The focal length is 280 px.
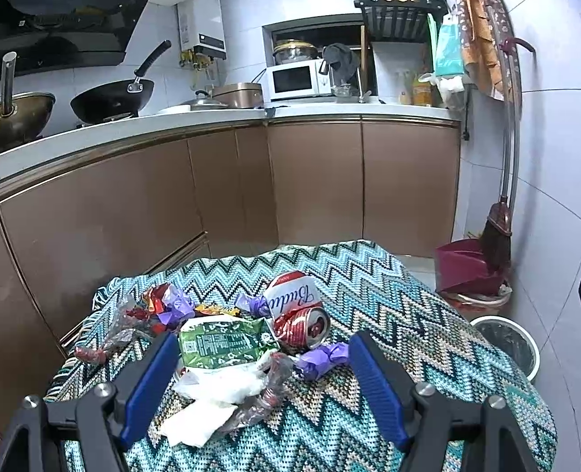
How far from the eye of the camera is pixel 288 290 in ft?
1.070

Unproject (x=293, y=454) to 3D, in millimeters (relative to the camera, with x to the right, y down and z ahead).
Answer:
(8, 200, 195)

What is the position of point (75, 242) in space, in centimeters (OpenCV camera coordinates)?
(-41.9, 0.3, 42.1)

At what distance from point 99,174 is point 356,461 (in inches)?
25.10

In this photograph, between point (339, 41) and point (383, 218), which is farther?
point (339, 41)

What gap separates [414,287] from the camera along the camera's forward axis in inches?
16.48

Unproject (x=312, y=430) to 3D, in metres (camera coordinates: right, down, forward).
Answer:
(0.026, 0.188, 0.220)

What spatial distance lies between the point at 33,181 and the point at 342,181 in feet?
3.814

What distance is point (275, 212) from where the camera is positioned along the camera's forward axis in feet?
4.641

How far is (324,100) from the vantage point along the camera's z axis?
157.4cm

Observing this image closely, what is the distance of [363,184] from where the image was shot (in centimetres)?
121.8

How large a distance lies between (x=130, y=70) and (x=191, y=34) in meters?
0.480

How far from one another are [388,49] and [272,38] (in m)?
0.822

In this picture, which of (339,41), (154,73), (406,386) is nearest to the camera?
(406,386)

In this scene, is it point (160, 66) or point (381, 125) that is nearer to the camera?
point (381, 125)

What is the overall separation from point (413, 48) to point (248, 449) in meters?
1.903

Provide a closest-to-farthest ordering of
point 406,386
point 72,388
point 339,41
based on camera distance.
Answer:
1. point 406,386
2. point 72,388
3. point 339,41

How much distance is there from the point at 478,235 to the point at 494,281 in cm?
35.5

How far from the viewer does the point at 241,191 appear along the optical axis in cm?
106.5

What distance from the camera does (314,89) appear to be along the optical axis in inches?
61.09

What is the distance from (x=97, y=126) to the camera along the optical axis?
0.432 metres

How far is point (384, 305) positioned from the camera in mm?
395

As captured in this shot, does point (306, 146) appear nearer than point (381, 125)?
No
